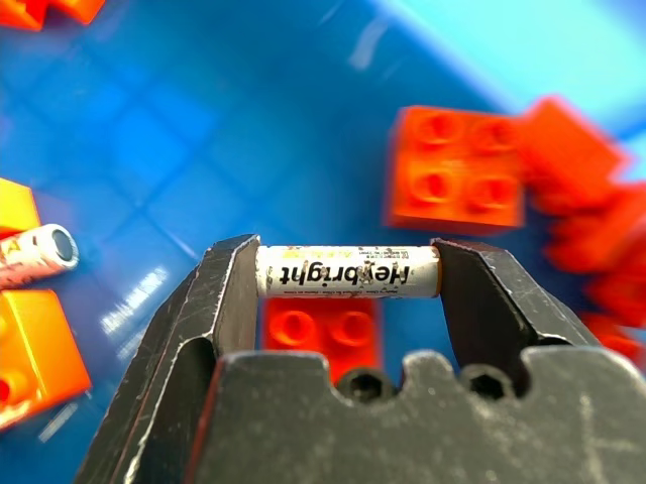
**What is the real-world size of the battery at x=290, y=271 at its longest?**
4.8 cm

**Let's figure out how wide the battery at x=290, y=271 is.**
1.3 cm

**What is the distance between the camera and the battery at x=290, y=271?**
10.4 cm

